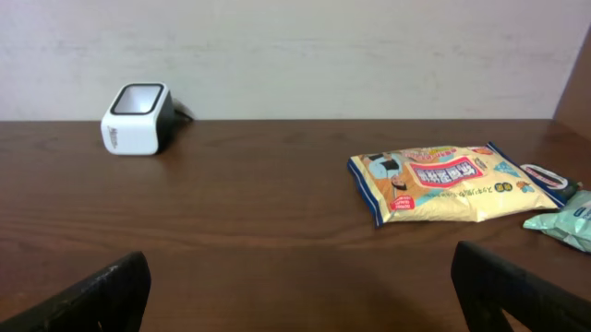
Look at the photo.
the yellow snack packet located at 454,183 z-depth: 363 millimetres.
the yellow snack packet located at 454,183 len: 213 millimetres.
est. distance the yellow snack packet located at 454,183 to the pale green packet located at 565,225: 113 millimetres.
